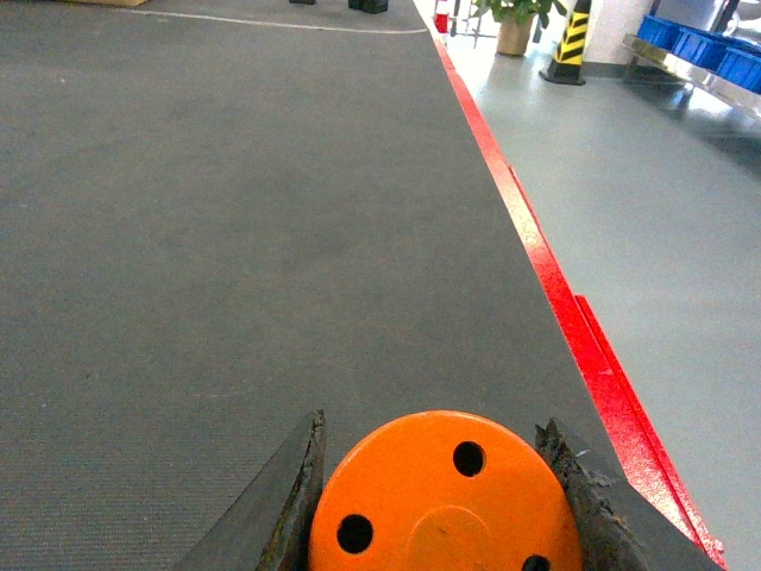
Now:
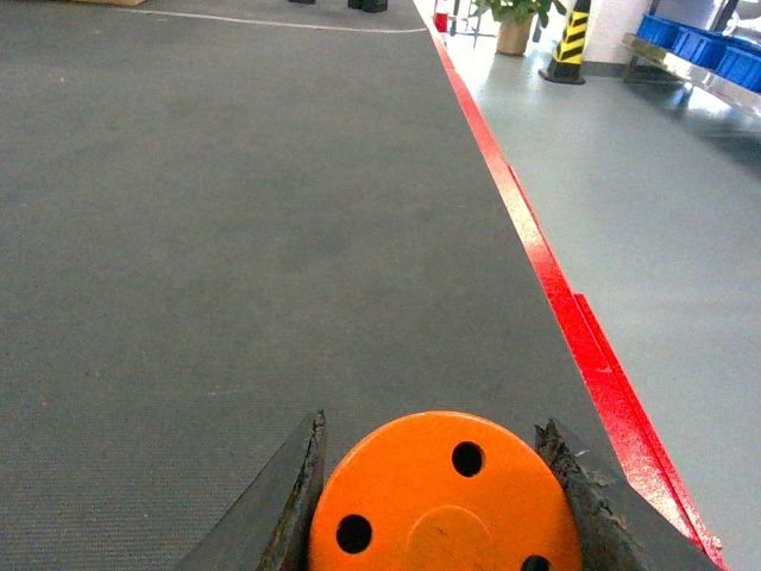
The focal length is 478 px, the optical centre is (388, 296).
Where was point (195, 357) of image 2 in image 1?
[195, 359]
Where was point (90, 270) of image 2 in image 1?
[90, 271]
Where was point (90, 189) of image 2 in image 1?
[91, 190]
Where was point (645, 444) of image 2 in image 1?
[646, 447]
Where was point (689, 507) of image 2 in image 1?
[690, 510]
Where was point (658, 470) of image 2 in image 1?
[659, 473]
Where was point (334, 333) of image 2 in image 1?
[335, 335]
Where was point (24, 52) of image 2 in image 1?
[24, 53]
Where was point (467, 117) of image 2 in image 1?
[468, 118]
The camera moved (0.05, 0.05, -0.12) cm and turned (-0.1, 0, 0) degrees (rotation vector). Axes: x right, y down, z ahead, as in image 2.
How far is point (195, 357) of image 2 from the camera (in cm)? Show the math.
In image 1: (195, 359)
Lens distortion: small
With the camera's turn undone = (195, 359) rotated by (0.1, 0, 0) degrees = (195, 358)
Parallax in y = 358 - 357 = 1 px, too small to triangulate
Estimated depth ≈ 34.5 cm
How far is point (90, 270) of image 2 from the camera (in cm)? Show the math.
In image 1: (90, 271)
Lens distortion: small
With the camera's turn undone = (90, 271) rotated by (0.1, 0, 0) degrees = (90, 270)
Parallax in x = 90 - 90 = 0 px, too small to triangulate
Estimated depth ≈ 41.3 cm
